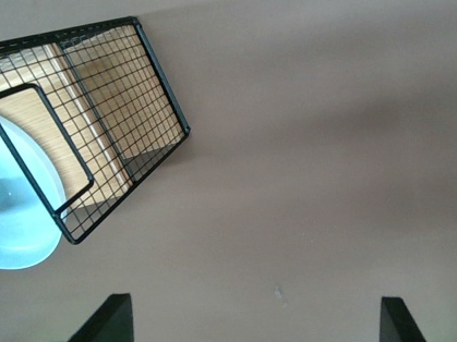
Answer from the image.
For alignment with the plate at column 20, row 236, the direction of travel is left.
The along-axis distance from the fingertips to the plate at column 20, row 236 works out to 11 inches.
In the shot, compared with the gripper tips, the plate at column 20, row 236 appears higher.
